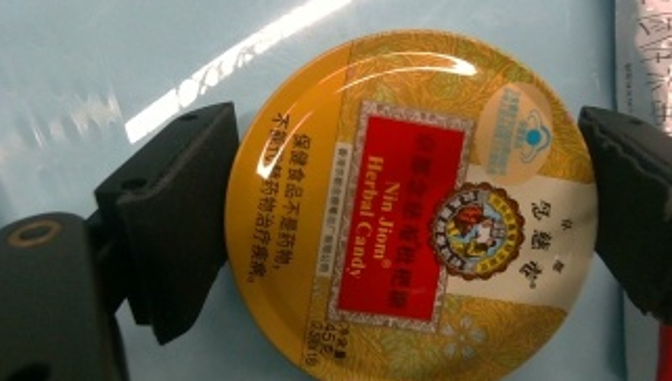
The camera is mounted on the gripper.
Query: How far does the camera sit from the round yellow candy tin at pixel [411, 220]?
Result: 2.9in.
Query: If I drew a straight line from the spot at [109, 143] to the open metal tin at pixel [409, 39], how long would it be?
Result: Not visible.
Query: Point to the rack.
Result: No rack in view.
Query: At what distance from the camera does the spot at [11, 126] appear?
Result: 4.2in.
